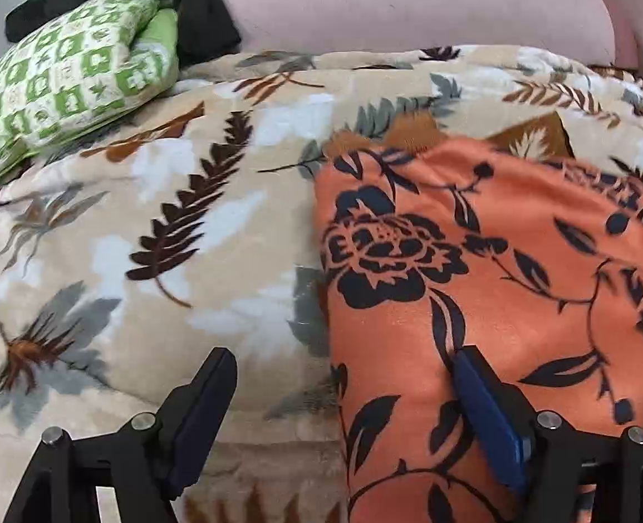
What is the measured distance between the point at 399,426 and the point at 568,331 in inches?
3.05

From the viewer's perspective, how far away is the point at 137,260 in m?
0.233

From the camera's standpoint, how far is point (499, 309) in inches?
4.61

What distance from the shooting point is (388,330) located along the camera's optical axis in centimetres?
11.7

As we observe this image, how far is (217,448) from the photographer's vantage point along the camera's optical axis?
14.4cm

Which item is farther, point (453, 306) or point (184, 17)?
point (184, 17)

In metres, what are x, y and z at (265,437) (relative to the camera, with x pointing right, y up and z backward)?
(-0.027, -0.083, -0.146)

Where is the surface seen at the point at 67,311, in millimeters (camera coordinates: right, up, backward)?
(-196, -38, -208)

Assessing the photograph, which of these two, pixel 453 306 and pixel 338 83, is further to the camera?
pixel 338 83

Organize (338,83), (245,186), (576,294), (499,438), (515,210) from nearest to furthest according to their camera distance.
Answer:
1. (499,438)
2. (576,294)
3. (515,210)
4. (245,186)
5. (338,83)

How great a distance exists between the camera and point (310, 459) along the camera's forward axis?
0.138 meters

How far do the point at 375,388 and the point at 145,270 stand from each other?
0.628 ft

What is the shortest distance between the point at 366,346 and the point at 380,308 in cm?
1.5

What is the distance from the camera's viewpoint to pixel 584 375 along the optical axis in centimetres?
9.2

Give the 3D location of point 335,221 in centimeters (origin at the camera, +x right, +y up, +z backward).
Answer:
(0.7, 1.9, -16.5)

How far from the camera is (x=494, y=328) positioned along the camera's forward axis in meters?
0.112

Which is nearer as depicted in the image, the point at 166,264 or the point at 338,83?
the point at 166,264

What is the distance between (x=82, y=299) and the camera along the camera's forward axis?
21.4 cm

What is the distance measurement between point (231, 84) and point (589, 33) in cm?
55.3

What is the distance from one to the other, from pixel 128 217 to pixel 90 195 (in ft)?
0.283

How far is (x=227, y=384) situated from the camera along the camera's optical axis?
0.107 meters

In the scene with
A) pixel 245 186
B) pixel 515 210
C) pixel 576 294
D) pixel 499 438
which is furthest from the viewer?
pixel 245 186

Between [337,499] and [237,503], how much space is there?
0.047m
